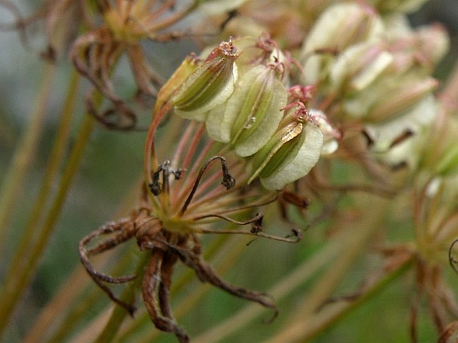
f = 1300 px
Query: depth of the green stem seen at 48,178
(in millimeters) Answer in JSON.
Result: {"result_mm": 137}
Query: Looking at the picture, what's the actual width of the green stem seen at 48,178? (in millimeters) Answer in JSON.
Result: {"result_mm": 1}
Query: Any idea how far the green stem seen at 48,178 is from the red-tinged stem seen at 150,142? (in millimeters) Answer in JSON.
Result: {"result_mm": 33}
